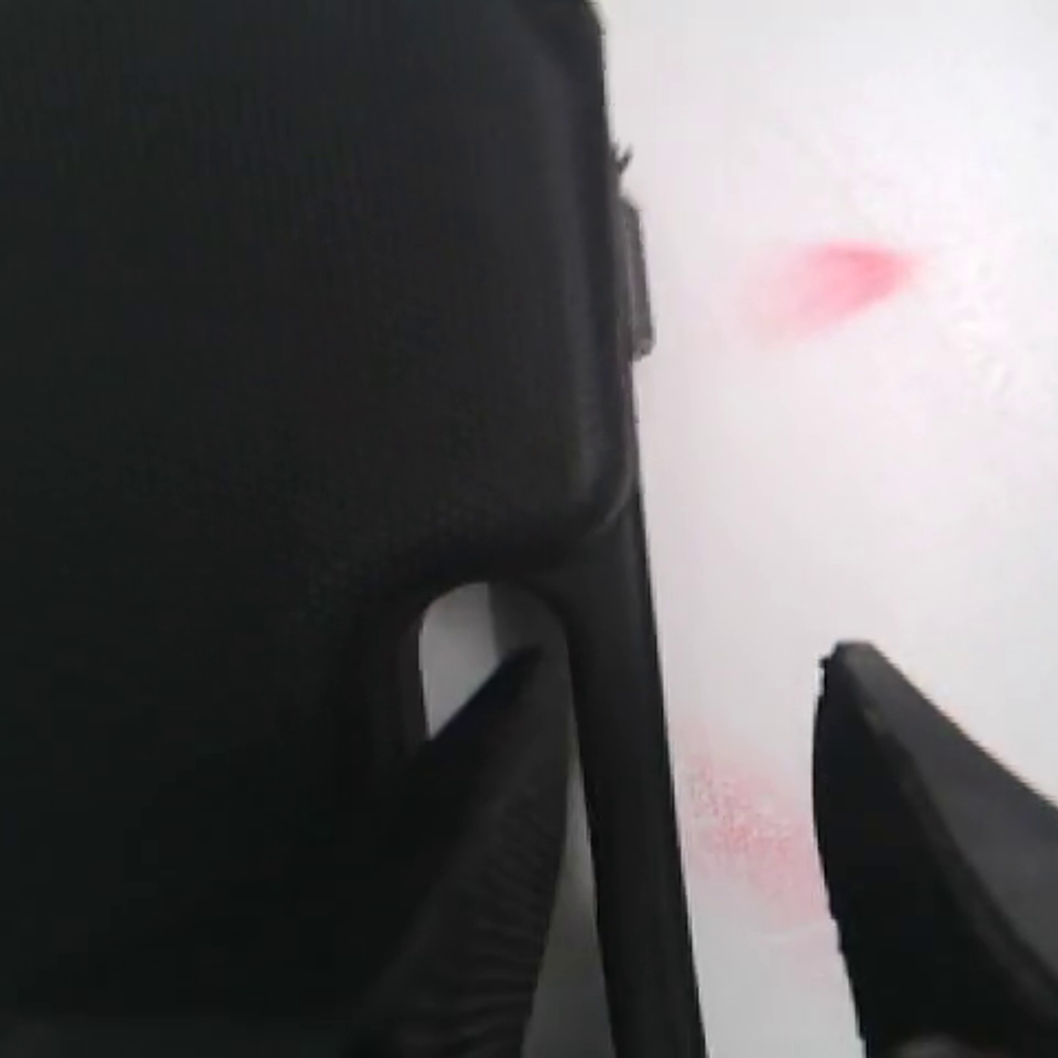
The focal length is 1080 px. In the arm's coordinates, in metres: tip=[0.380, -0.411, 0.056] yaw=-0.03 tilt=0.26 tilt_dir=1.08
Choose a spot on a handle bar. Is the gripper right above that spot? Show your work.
Handle bar: pixel (640, 794)
Going straight down, the gripper lands at: (665, 668)
Gap right in the image ≈ -0.003 m
Gap up in the image ≈ -0.017 m
Image right, in the arm's axes = (cos(yaw), sin(yaw)) = (cos(-0.03), sin(-0.03)) = (1.000, -0.030)
Image up, in the arm's axes = (-sin(yaw), cos(yaw)) = (0.030, 1.000)
Move = gap right × image right + gap up × image up = -0.003 × (1.000, -0.030) + (-0.017) × (0.030, 1.000) = (-0.004, -0.017) m
Target = tip + move = (0.380, -0.411) + (-0.004, -0.017) = (0.376, -0.428) m
Length of the move = √((-0.004)² + (-0.017)²) = 0.017 m
Lined up (within 0.02 m)? 0.017 < 0.02, so yes
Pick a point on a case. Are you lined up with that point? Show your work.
Case: pixel (270, 395)
Going straight down, the gripper lands at: (665, 668)
Gap right in the image ≈ -0.050 m
Gap up in the image ≈ 0.041 m
Image right, in the arm's axes = (cos(yaw), sin(yaw)) = (cos(-0.03), sin(-0.03)) = (1.000, -0.030)
Image up, in the arm's axes = (-sin(yaw), cos(yaw)) = (0.030, 1.000)
Move = gap right × image right + gap up × image up = -0.050 × (1.000, -0.030) + 0.041 × (0.030, 1.000) = (-0.049, 0.043) m
Target = tip + move = (0.380, -0.411) + (-0.049, 0.043) = (0.331, -0.368) m
Length of the move = √((-0.049)² + 0.043²) = 0.065 m
Lined up (within 0.02 m)? 0.065 ≥ 0.02, so no
